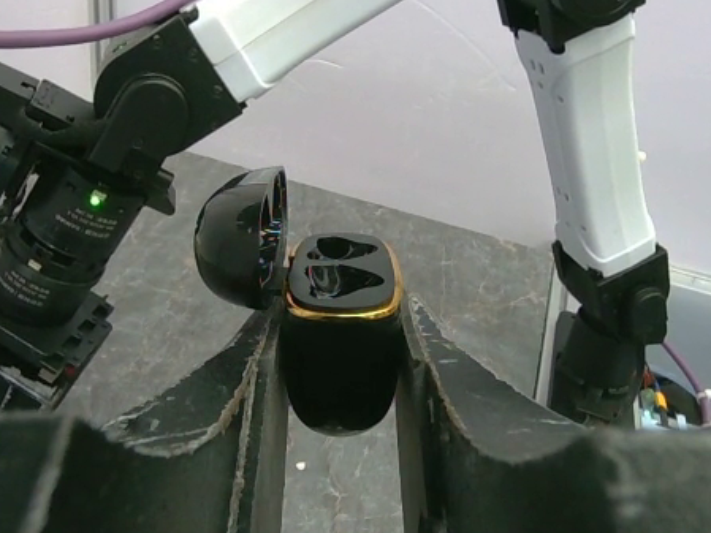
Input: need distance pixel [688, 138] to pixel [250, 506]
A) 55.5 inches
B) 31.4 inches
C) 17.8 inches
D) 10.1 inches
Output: B) 31.4 inches
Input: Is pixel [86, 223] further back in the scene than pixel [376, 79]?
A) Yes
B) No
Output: B) No
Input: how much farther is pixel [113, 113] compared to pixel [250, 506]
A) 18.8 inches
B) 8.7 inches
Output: B) 8.7 inches
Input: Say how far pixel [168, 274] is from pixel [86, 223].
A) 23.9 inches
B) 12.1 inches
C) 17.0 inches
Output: B) 12.1 inches
